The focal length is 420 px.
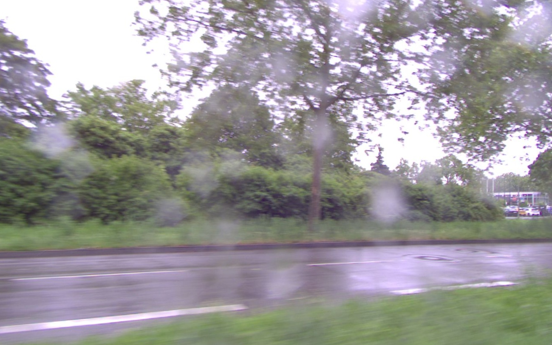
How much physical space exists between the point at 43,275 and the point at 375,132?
16265 mm

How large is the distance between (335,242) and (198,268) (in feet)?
15.1

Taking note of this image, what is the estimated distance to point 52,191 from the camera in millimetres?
17916

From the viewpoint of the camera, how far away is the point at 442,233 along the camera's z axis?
16461mm

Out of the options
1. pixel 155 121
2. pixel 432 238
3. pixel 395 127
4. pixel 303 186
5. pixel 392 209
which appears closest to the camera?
pixel 432 238

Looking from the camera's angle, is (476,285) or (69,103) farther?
(69,103)

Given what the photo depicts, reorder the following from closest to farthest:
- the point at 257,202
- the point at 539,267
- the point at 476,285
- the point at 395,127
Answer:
the point at 476,285, the point at 539,267, the point at 395,127, the point at 257,202

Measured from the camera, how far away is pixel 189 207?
22.8m

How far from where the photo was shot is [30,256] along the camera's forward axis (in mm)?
9773

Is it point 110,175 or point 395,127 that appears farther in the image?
point 110,175

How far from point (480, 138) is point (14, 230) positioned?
22.0m

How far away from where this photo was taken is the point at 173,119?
36873mm

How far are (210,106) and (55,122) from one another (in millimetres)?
19950

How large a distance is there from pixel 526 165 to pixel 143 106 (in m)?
46.6

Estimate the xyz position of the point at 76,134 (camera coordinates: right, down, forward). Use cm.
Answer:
(-1291, -237, 2686)

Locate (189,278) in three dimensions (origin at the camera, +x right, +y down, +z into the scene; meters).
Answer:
(-2.57, 3.04, 12.15)

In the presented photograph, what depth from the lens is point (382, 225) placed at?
16105mm

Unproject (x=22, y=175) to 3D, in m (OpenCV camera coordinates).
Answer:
(-10.75, 0.12, 17.48)

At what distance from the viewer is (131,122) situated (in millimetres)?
31704

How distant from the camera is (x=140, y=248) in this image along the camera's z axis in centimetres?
1102

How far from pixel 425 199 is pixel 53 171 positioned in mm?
23789

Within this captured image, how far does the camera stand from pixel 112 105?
31644mm

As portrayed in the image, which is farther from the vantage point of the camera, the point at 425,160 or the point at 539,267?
the point at 425,160
